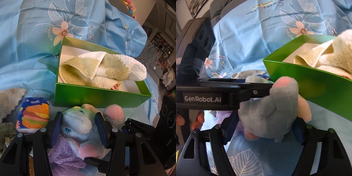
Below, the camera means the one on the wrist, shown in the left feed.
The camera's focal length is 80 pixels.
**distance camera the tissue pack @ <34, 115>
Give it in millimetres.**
Approximately 98 millimetres.

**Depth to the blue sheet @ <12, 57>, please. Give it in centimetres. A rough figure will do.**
About 15 centimetres from the camera.

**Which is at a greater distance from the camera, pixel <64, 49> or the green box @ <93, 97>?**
My answer is pixel <64, 49>.

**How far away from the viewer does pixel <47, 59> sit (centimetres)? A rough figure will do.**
Around 23 centimetres.

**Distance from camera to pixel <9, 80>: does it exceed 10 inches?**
No

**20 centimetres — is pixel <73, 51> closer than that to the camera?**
No

